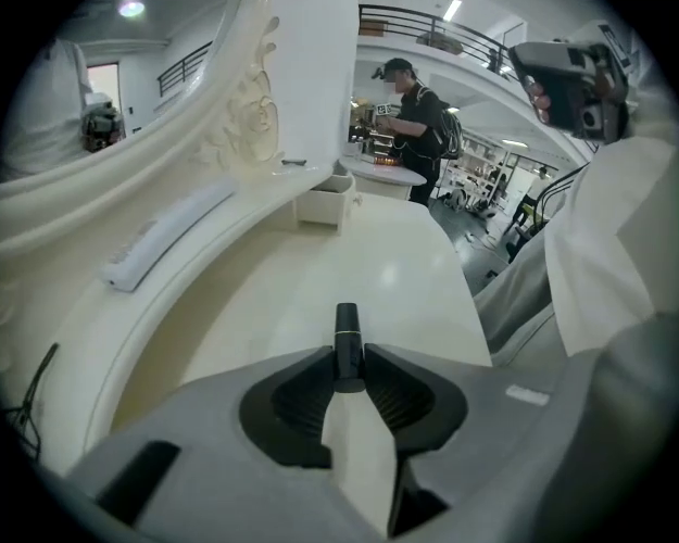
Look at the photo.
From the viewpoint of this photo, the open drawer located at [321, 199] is 26.1 cm away.
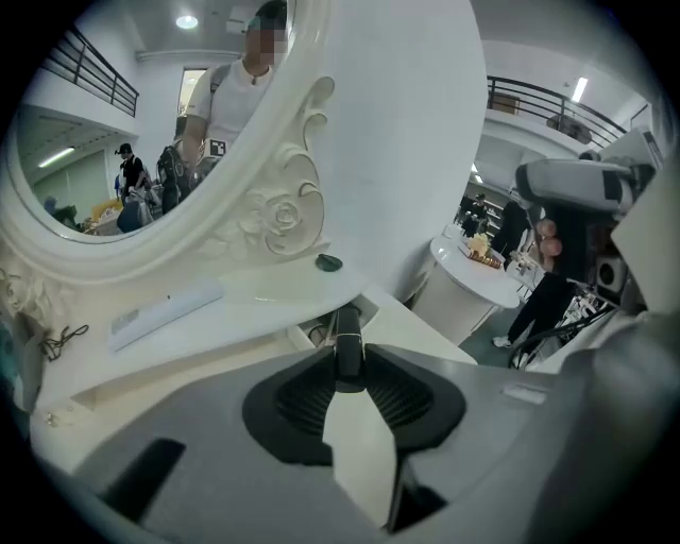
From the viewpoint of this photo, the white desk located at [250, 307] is 19.9 cm away.
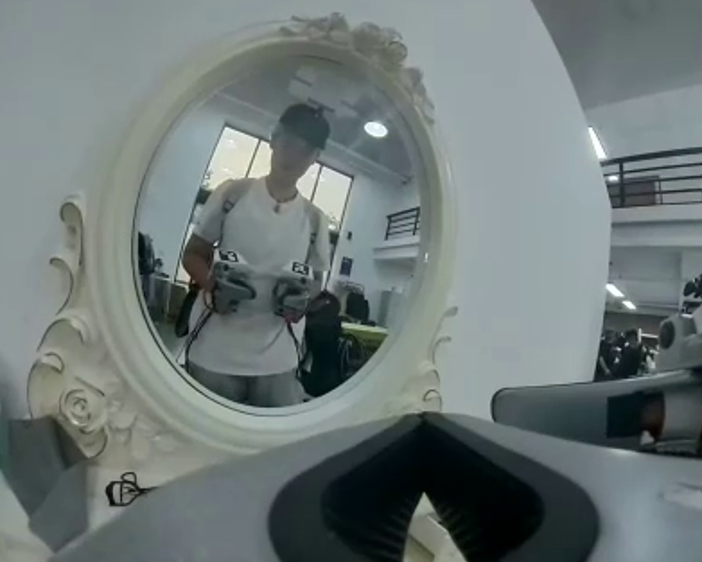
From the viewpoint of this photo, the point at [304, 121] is 41.3 cm away.
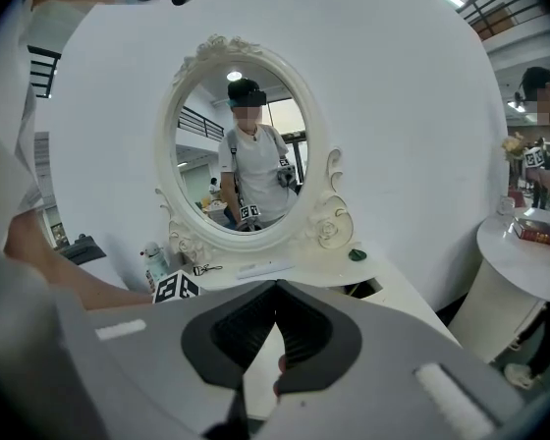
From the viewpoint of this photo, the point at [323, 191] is 40.5 cm away.
